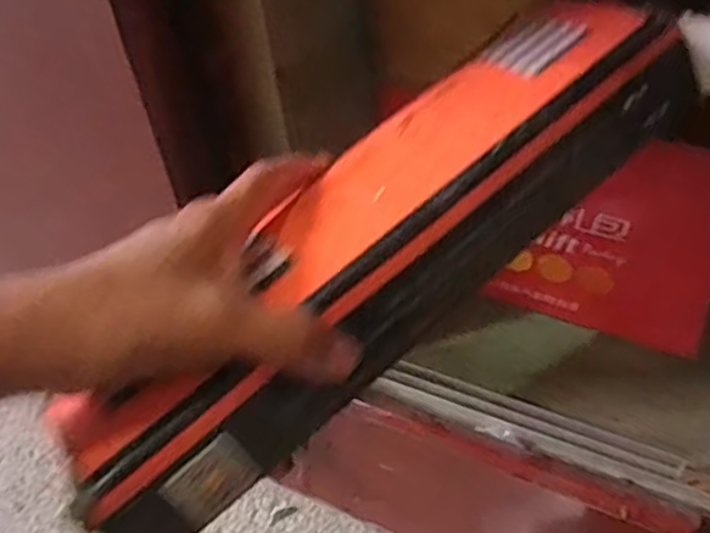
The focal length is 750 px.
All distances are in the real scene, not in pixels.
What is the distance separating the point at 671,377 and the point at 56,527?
1.891 ft

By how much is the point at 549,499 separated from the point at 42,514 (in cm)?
48.7

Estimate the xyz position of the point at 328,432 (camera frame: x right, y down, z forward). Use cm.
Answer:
(-2.5, 15.9, 71.4)

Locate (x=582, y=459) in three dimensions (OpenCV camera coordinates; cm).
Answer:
(14.7, 12.4, 47.2)

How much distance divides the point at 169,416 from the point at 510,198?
154 millimetres

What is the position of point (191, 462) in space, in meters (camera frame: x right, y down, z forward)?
(-0.057, 0.069, 0.263)

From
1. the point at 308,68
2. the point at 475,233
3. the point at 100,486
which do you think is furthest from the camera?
the point at 308,68

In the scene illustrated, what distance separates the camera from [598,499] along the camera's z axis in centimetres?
45.5

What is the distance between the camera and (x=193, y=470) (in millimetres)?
264

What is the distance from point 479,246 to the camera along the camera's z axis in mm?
294

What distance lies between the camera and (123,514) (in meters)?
0.26

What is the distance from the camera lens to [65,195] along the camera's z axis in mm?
520

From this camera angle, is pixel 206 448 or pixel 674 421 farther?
pixel 674 421

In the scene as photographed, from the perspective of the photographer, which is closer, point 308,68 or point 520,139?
point 520,139

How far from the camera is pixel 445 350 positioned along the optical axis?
545 mm

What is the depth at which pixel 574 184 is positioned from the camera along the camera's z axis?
310 millimetres

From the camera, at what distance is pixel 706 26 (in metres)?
0.30

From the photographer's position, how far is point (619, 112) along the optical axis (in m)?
0.31

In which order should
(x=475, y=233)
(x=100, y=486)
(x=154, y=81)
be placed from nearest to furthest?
(x=100, y=486)
(x=475, y=233)
(x=154, y=81)

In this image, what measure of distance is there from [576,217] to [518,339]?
0.11 meters

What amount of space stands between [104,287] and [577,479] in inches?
13.23

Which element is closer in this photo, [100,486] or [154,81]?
[100,486]

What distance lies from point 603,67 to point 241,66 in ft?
0.62
